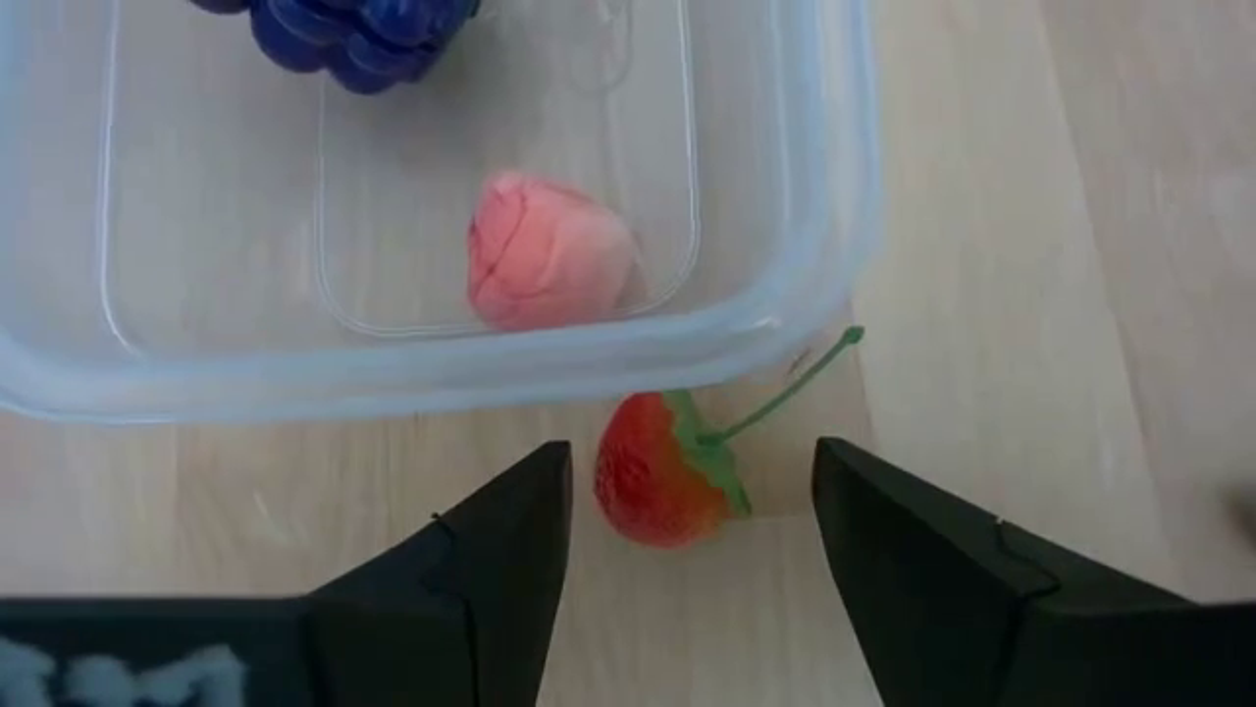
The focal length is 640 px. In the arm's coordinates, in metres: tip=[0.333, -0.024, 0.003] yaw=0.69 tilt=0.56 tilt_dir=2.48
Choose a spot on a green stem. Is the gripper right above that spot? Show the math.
Green stem: pixel (793, 385)
Where the gripper would land: (692, 464)
Error right in the picture ≈ 0.018 m
Error up in the picture ≈ 0.015 m
Picture right, in the arm's axes = (cos(yaw), sin(yaw)) = (cos(0.69), sin(0.69)) = (0.771, 0.637)
Picture up, in the arm's axes = (-sin(yaw), cos(yaw)) = (-0.637, 0.771)
Move = error right × picture right + error up × picture up = 0.018 × (0.771, 0.637) + 0.015 × (-0.637, 0.771) = (0.004, 0.023) m
Target = tip + move = (0.333, -0.024) + (0.004, 0.023) = (0.337, -0.001) m
Length of the move = √(0.004² + 0.023²) = 0.023 m
Lined up (within 0.02 m)? 0.023 ≥ 0.02, so no
